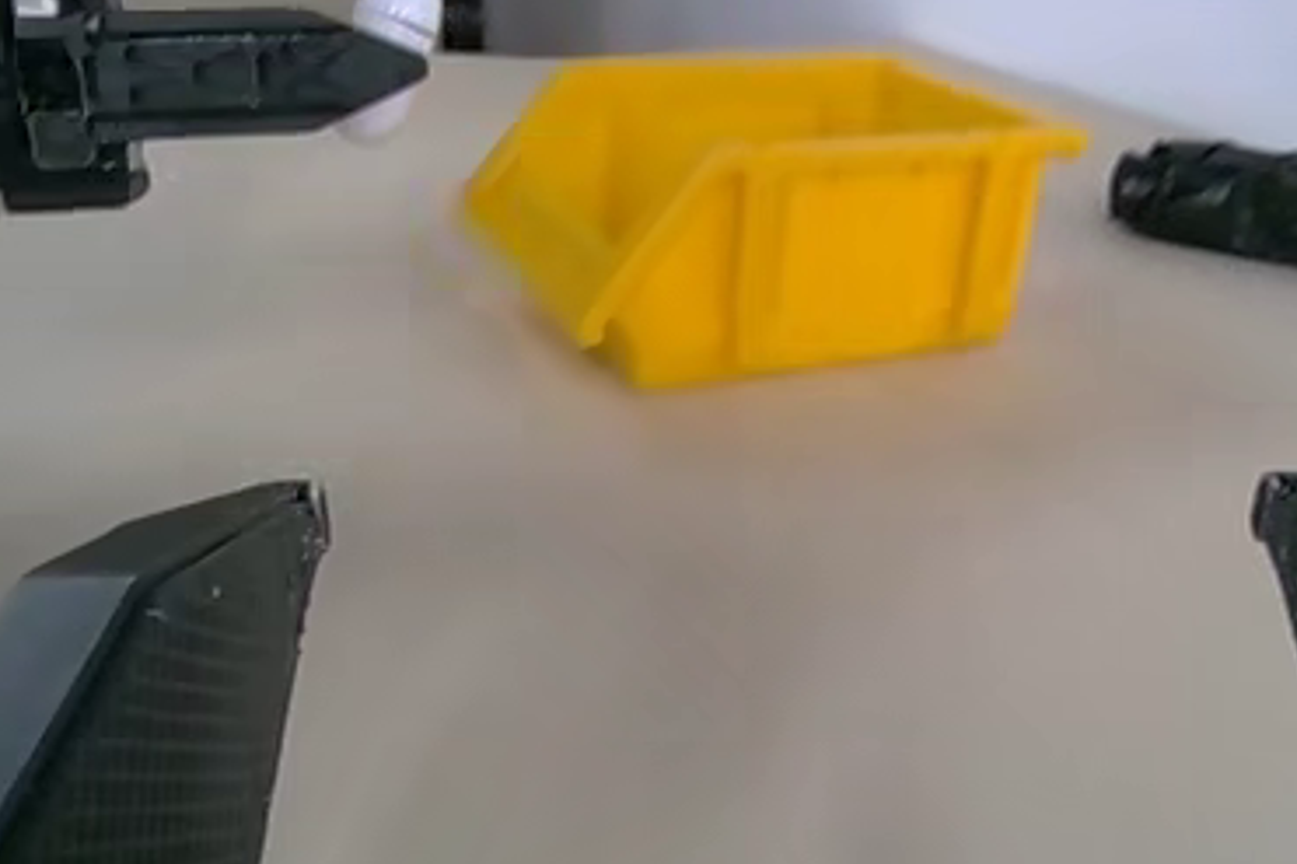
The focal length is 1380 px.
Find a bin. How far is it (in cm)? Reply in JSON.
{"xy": [718, 215], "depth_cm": 40.3}
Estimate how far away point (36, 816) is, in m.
0.060
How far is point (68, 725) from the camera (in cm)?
6.4
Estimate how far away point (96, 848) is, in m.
0.064
